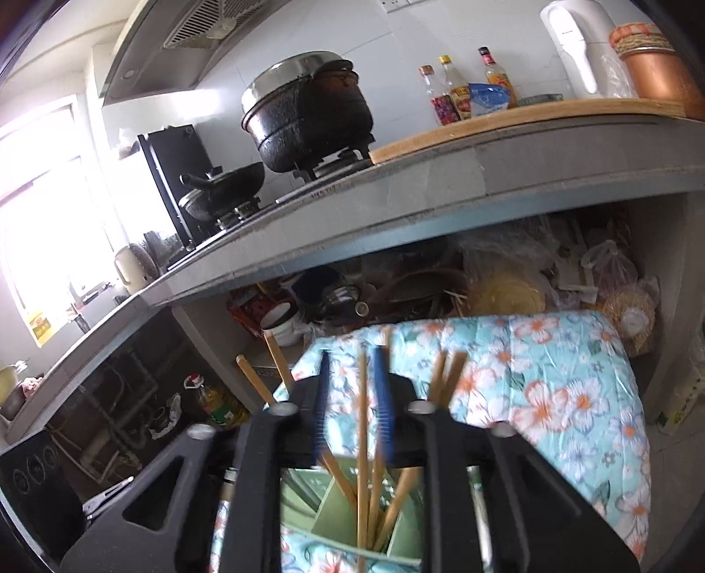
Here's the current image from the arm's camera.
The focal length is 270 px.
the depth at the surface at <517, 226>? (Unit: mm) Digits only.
389

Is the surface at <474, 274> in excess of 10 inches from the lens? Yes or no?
Yes.

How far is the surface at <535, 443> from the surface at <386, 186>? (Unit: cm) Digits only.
33.2

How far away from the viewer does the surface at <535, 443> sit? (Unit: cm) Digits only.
19.3

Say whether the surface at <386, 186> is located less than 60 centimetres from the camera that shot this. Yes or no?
Yes.

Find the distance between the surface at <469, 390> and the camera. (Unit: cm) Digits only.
29.1

